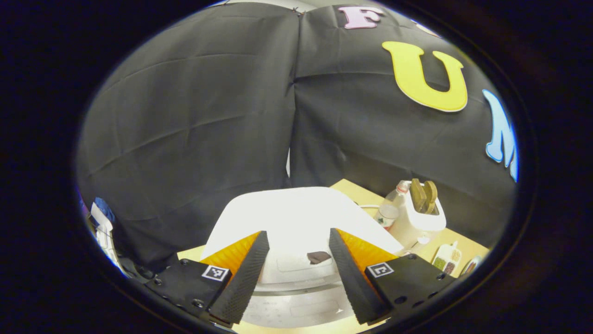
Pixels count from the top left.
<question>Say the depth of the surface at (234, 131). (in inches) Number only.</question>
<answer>18.6</answer>
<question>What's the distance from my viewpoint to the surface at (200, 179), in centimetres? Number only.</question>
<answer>46.8</answer>
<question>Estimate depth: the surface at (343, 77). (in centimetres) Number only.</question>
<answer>40.3</answer>
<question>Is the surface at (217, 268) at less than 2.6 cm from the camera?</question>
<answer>no</answer>
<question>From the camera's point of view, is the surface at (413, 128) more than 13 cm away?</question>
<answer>yes</answer>
